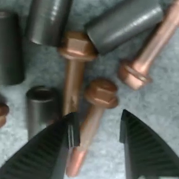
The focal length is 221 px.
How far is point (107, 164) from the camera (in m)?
0.159
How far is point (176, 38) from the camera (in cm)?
12.2
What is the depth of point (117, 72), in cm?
12.9
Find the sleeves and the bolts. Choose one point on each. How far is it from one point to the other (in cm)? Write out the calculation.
Sleeves: at (53, 4), depth ≈ 9.7 cm
Bolts: at (76, 67), depth ≈ 11.3 cm
Gap in the image plane ≈ 2.8 cm
Depth gap = 11.3 − 9.7 = 1.6 cm
Total distance = √(gap in the image plane² + depth gap²) = √(2.8² + 1.6²) = 3.2 cm
